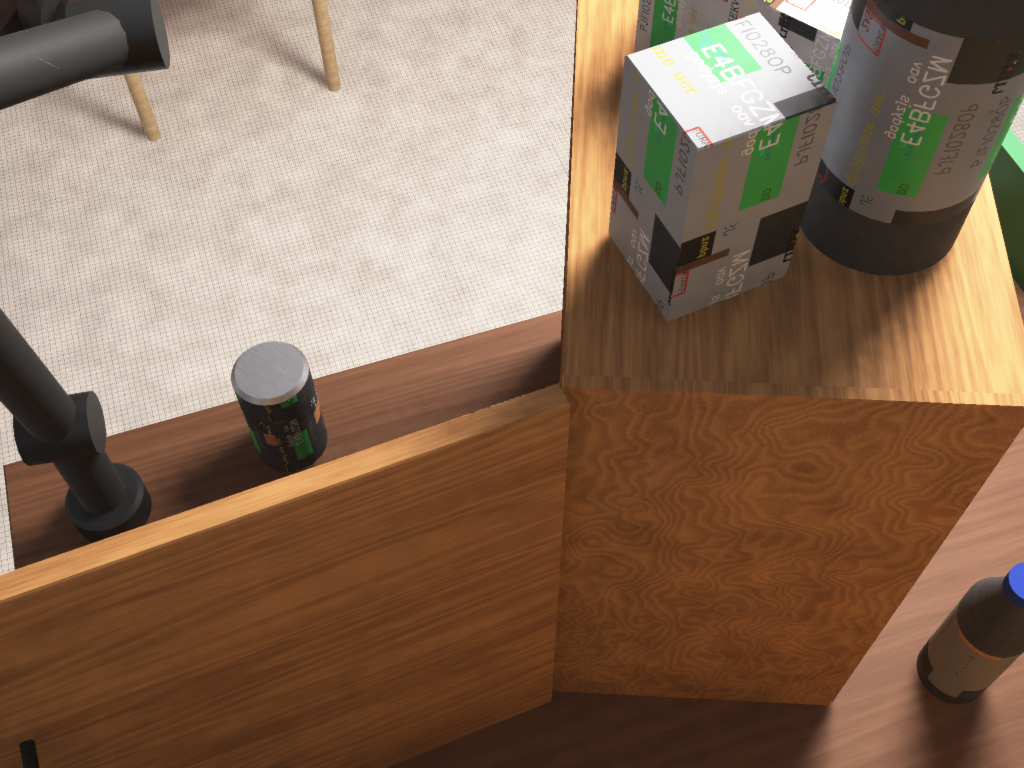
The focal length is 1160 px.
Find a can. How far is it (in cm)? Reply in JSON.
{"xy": [280, 405], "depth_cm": 97.0}
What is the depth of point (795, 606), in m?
0.779
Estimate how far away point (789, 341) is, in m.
0.586
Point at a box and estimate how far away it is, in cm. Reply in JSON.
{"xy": [715, 162], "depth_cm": 50.3}
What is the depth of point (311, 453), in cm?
105.1
